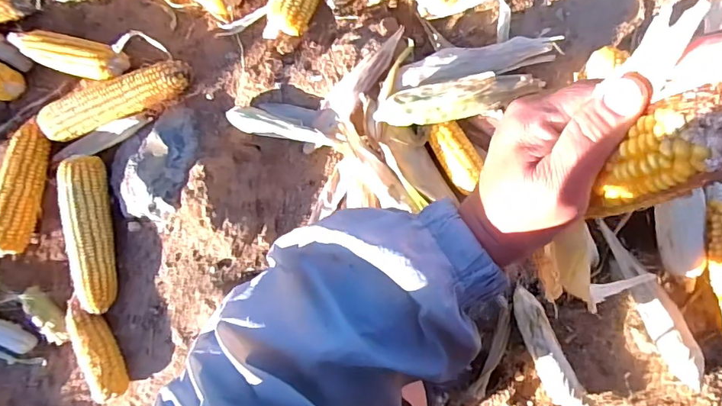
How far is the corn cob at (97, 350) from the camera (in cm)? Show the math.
Edges: (74, 296), (115, 398)
Physical span ≈ 13.6 cm
Span in the image = √((115 - 74)² + (398 - 296)²) = 110 px
Focal length ≈ 480 px
Distance = focal length × physical span / span in the image = 480 × 13.6 / 110 = 59.3 cm
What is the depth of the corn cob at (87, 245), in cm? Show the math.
Edges: (78, 156), (103, 314)
Physical span ≈ 19.7 cm
Span in the image = √((103 - 78)² + (314 - 156)²) = 160 px
Distance = focal length × physical span / span in the image = 480 × 19.7 / 160 = 59.1 cm
